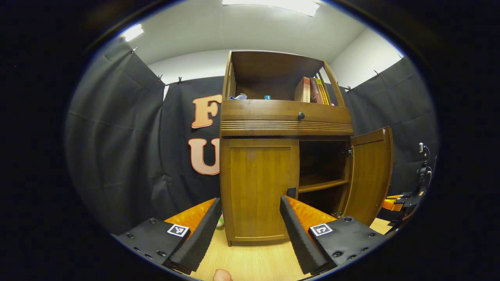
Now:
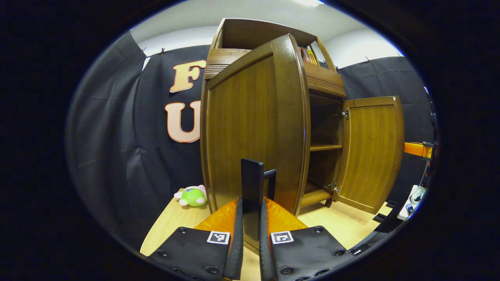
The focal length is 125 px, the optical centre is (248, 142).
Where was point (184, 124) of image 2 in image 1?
[207, 158]
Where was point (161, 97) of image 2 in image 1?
[184, 130]
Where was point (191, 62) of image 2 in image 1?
[209, 96]
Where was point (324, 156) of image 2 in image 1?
[334, 189]
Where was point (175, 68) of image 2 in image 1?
[194, 102]
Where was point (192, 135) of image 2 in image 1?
[213, 169]
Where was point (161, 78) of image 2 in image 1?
[182, 110]
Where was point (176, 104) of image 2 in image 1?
[198, 140]
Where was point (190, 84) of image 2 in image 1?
[210, 121]
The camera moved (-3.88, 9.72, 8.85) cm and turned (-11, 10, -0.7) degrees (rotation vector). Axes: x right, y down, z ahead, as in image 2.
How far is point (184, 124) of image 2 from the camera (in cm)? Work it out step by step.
In image 1: (207, 158)
Lens distortion: too large to triangulate
Depth by eye ≈ 77.1 cm
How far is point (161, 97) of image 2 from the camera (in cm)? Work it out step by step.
In image 1: (184, 130)
Lens distortion: too large to triangulate
Depth by eye ≈ 70.4 cm
